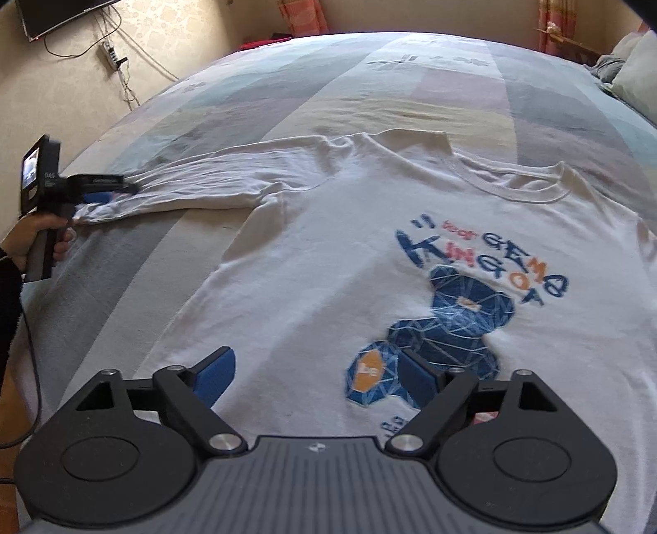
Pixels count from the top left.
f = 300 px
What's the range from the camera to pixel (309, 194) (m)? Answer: 0.306 m
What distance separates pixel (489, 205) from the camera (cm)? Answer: 26.0 cm
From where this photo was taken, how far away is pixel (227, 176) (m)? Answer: 0.357 m
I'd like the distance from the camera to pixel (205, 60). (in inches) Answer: 67.7 in
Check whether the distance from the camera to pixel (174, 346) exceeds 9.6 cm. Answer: yes
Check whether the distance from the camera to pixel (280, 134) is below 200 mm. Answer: no
